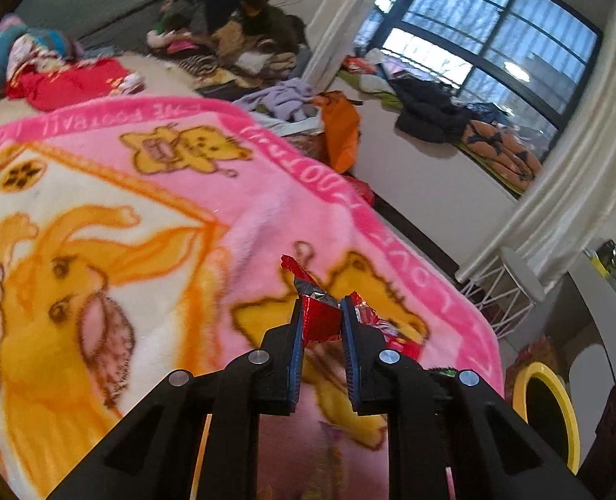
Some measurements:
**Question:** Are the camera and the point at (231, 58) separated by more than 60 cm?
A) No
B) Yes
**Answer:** B) Yes

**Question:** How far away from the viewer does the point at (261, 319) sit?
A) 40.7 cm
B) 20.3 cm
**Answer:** B) 20.3 cm

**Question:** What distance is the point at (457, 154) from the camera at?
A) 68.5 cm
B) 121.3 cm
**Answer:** B) 121.3 cm

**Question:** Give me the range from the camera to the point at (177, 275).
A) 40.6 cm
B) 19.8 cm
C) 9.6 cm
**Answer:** B) 19.8 cm

